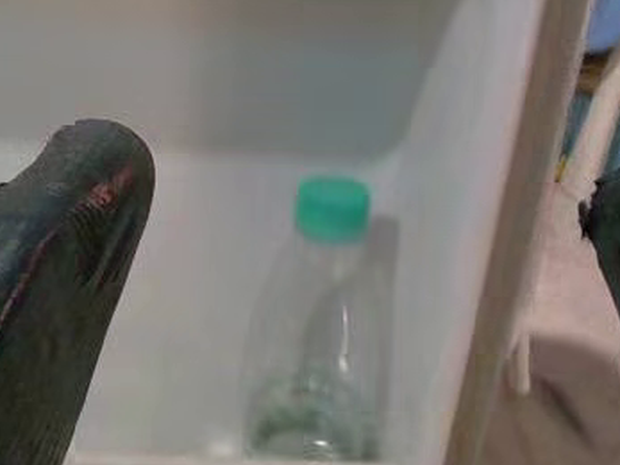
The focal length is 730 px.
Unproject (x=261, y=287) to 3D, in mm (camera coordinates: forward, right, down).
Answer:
(313, -21, 23)

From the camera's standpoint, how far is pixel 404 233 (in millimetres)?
294

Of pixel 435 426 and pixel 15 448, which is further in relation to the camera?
pixel 435 426

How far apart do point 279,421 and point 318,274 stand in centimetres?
8.3

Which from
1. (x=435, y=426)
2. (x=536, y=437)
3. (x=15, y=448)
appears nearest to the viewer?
(x=15, y=448)

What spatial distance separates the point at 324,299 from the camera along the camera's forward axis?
1.018 feet

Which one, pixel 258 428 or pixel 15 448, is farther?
pixel 258 428

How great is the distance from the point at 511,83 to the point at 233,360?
18.9cm

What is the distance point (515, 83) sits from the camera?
0.207 m

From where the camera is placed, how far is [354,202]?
11.13 inches

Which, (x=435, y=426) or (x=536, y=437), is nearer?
(x=435, y=426)

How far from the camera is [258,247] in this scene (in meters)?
0.305

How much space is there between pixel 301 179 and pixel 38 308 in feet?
0.747

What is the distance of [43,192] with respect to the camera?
78 millimetres

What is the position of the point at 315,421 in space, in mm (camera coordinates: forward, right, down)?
(339, 2, 85)

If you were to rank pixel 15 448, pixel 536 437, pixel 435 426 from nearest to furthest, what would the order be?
pixel 15 448
pixel 435 426
pixel 536 437

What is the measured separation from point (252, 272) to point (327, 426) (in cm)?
8.2

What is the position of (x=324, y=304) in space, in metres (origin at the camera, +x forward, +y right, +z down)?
(0.312, 0.006, 0.030)

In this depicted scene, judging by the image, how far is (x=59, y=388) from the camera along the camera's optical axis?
0.074m

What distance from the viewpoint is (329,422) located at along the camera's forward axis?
0.337 m

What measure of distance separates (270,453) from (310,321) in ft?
0.251

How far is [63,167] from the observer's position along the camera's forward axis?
0.084 m
